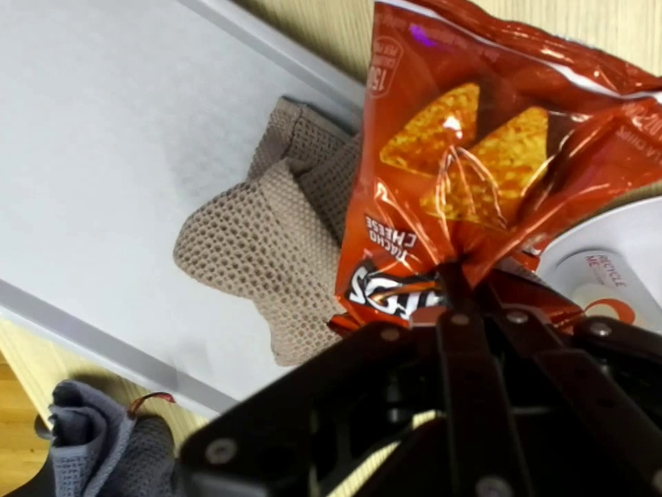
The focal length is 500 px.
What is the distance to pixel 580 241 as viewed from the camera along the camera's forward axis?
12.59 inches

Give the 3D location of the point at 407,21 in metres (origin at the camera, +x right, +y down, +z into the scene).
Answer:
(0.022, -0.066, 0.144)

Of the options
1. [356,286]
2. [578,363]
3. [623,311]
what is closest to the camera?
[578,363]

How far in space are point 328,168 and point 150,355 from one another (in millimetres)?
261

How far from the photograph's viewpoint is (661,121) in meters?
0.13

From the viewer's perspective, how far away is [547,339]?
111mm

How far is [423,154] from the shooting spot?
14.4 cm

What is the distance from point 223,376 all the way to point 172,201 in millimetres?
159

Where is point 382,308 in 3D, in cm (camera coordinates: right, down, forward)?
(1.8, 2.1, 17.1)

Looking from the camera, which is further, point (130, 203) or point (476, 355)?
point (130, 203)

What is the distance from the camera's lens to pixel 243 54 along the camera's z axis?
1.008 feet

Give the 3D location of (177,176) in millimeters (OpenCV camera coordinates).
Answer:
(-104, -49, 353)

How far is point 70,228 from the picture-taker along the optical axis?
38.8 centimetres

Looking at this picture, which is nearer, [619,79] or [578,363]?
[578,363]

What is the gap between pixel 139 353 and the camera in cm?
43.2

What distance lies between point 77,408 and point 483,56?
0.45 metres

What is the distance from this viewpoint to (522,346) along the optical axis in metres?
0.11

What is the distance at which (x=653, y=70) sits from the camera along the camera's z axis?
0.897 feet

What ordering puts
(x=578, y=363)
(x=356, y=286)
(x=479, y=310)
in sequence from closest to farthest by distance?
(x=578, y=363)
(x=479, y=310)
(x=356, y=286)

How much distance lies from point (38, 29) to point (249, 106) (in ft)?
0.44

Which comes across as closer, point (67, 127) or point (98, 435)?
point (67, 127)

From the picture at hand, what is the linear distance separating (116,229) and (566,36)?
1.070 ft

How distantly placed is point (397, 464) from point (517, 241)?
81 mm
